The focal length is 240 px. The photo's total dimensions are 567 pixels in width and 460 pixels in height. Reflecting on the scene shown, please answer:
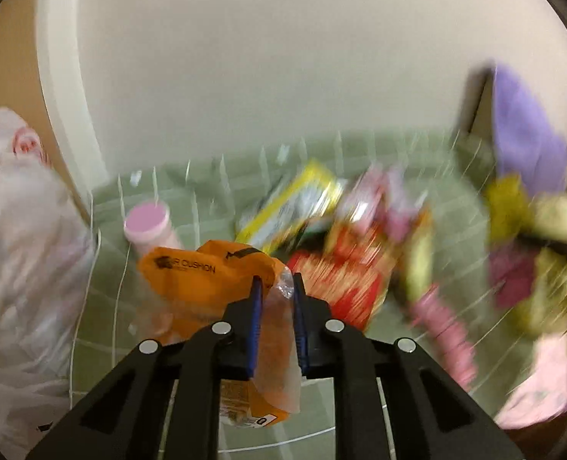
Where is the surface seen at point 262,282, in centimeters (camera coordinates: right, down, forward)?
(-1.1, 2.7, 11.9)

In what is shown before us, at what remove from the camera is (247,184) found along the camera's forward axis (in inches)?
10.80

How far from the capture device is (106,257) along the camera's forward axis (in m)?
0.181

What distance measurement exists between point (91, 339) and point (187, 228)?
167mm

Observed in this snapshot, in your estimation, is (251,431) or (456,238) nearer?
(251,431)

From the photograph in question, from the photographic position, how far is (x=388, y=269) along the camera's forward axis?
177 mm

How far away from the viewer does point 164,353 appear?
0.221ft

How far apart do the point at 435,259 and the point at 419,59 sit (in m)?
0.281

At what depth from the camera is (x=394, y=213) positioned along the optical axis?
8.86 inches

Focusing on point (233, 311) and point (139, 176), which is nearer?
point (233, 311)

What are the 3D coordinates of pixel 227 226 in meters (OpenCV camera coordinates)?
(-0.065, -0.004, 0.270)

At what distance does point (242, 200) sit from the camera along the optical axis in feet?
0.926

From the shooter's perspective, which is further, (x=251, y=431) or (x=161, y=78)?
(x=161, y=78)

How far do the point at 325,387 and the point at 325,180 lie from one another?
0.644 feet

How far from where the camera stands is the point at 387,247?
19.4 centimetres

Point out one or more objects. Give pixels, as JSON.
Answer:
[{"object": "orange packet", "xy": [207, 284]}]

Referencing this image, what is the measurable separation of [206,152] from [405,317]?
0.291 metres

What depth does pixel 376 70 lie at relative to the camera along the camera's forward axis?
0.233 m
